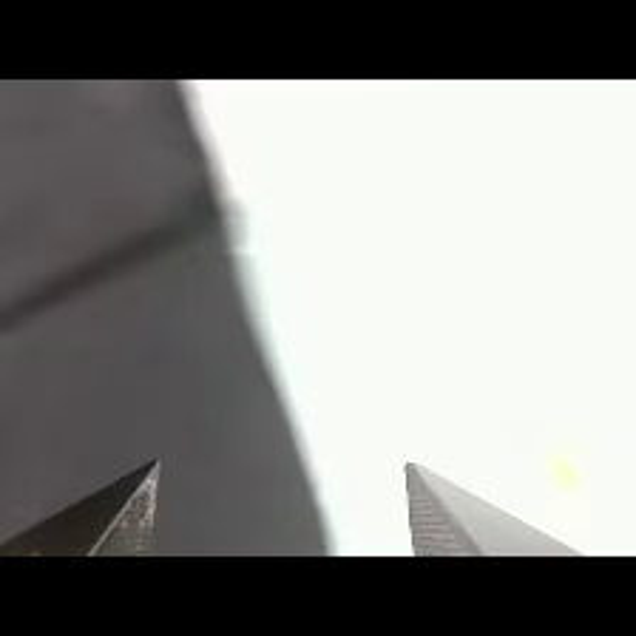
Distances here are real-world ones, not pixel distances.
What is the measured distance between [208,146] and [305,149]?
4.5 centimetres

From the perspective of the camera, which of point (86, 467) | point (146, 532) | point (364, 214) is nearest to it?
point (146, 532)

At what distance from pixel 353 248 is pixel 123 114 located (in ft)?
0.40

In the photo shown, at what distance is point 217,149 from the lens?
0.894ft

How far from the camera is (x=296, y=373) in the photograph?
0.944 feet

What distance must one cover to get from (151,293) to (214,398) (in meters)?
0.06

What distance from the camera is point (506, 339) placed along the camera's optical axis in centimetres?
24.4

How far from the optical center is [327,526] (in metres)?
0.31

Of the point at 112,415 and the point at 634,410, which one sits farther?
the point at 112,415

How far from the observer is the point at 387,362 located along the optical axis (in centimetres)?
26.4

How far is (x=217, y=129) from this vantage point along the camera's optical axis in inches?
10.62

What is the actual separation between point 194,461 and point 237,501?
0.03 meters

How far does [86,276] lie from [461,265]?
0.18 m

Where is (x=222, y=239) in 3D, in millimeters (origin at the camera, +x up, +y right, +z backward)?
(50, -23, -284)

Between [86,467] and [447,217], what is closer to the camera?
[447,217]

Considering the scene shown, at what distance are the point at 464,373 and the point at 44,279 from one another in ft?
0.71

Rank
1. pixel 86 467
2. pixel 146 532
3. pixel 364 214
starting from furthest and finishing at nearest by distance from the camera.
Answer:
pixel 86 467 > pixel 364 214 > pixel 146 532

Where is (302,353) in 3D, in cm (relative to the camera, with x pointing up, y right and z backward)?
(0.0, 1.1, -27.9)

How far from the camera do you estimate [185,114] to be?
0.27 meters

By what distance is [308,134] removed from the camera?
0.827 feet

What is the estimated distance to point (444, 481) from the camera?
17.8 cm

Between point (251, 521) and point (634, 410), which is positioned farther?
point (251, 521)

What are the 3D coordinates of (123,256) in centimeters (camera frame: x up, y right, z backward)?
(4.6, -7.3, -31.1)
